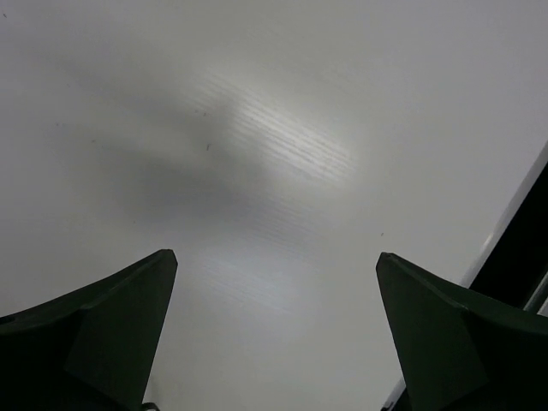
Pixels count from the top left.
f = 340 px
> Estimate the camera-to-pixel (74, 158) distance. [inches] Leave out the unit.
10.7
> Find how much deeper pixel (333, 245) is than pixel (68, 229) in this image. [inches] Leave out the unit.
1.9
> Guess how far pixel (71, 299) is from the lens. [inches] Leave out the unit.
3.5
